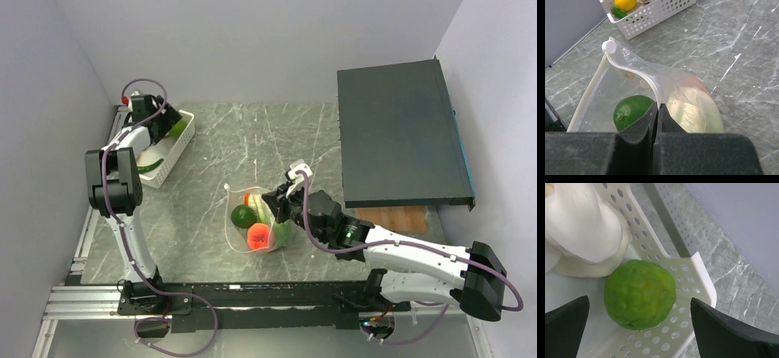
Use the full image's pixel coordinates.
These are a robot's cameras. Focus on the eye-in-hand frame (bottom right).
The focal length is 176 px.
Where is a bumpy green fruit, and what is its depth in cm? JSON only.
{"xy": [640, 293], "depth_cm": 15.2}
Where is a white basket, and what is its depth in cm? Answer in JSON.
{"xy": [677, 332], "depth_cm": 16.7}
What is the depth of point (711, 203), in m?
0.268
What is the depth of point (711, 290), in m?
0.176
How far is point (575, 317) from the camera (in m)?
0.121
